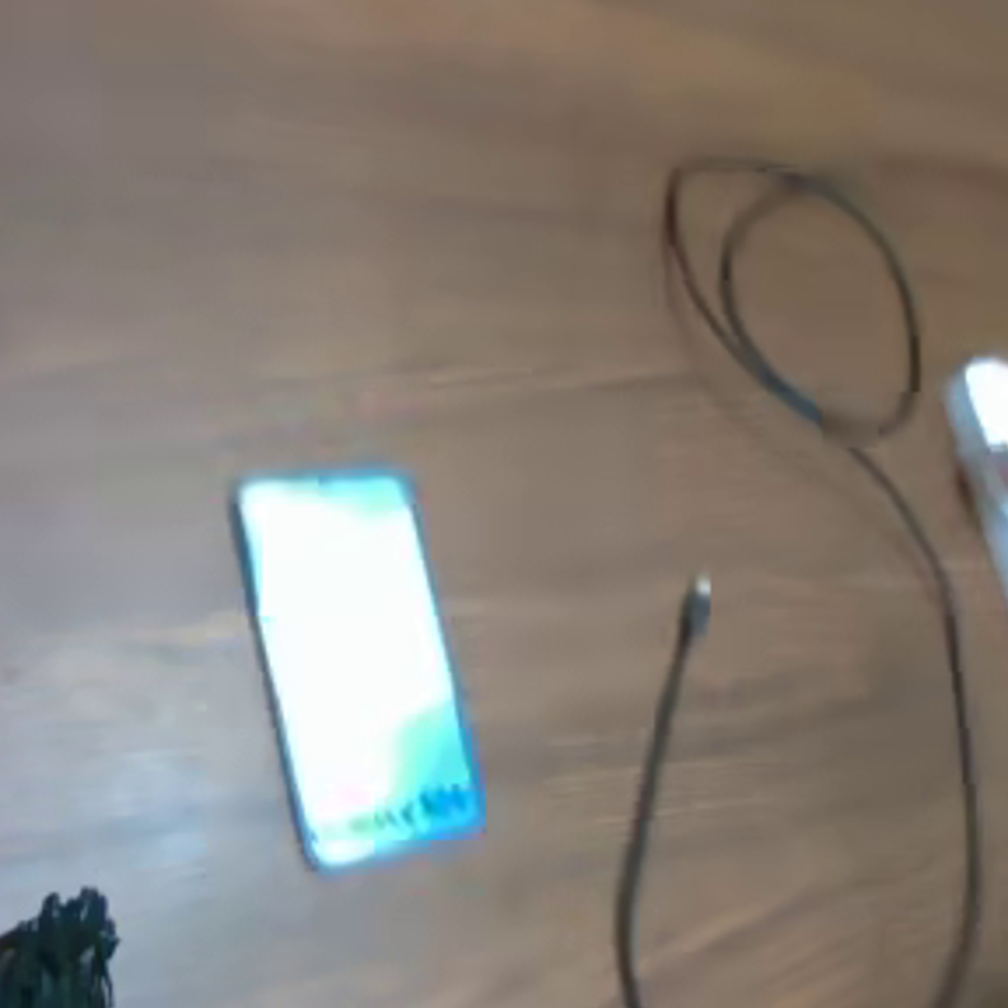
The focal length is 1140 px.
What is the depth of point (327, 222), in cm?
53.2
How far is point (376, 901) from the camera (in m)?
0.45
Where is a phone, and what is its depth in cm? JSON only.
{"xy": [379, 754], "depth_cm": 46.7}
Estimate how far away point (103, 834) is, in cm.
40.6
